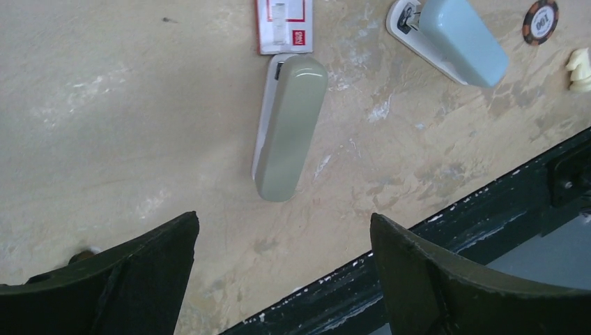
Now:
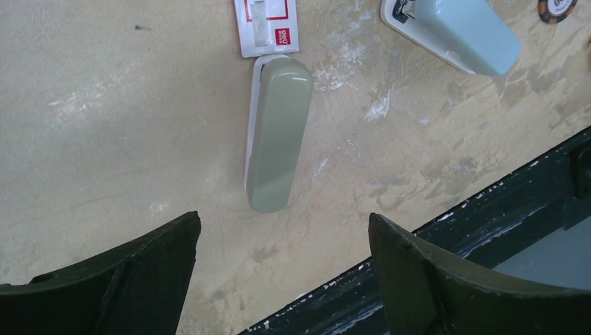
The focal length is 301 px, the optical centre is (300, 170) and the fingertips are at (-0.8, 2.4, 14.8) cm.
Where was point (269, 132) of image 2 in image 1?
[285, 124]
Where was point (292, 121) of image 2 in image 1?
[308, 114]
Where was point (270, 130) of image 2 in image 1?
[286, 123]
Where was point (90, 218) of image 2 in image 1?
[101, 201]
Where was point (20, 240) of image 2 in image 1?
[29, 219]
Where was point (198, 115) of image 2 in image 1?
[214, 106]
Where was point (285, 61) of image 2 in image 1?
[303, 58]
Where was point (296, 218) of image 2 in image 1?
[297, 211]
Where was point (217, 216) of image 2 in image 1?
[223, 205]
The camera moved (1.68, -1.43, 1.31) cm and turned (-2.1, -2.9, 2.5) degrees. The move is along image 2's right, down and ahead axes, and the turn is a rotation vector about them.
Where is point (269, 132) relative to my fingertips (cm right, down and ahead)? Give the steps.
Match in image 1: (285, 124)
Lens distortion: small
Without the rotation = (285, 124) rotated by (2.1, 2.9, -2.5) degrees = (298, 113)
Shift in x = 298 - 269 = 29 px
Pixels from centre = 298 - 300 = -2 px
Depth = (focal length * move right - pixels from centre * move ahead) / shift = (301 * 1.68 - (-2) * 1.31) / 29 = (505.68 - (-2.62)) / 29 = 508.3 / 29 = 17.5 cm
Right of the camera = (x - centre x) * depth / focal length = (269 - 300) * 17.5 / 301 = -1.8 cm
Down from the camera = (y - centre y) * depth / focal length = (132 - 170) * 17.5 / 301 = -2.2 cm
From the fingertips = (right, down, depth) - fingertips = (-1.8, -2.2, 17.5) - (-0.8, 2.4, 14.8) = (-1.0, -4.6, 2.7) cm
Would the fingertips close on that exact spot? no
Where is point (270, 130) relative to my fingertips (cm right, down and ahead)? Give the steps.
Match in image 1: (286, 123)
Lens distortion: small
Without the rotation = (286, 123) rotated by (2.1, 2.9, -2.5) degrees = (299, 112)
Shift in x = 299 - 270 = 29 px
Pixels from centre = 299 - 300 = -1 px
Depth = (focal length * move right - pixels from centre * move ahead) / shift = (301 * 1.68 - (-1) * 1.31) / 29 = (505.68 - (-1.31)) / 29 = 506.99 / 29 = 17.5 cm
Right of the camera = (x - centre x) * depth / focal length = (270 - 300) * 17.5 / 301 = -1.7 cm
Down from the camera = (y - centre y) * depth / focal length = (130 - 170) * 17.5 / 301 = -2.3 cm
From the fingertips = (right, down, depth) - fingertips = (-1.7, -2.3, 17.5) - (-0.8, 2.4, 14.8) = (-0.9, -4.7, 2.7) cm
Would the fingertips close on that exact spot? no
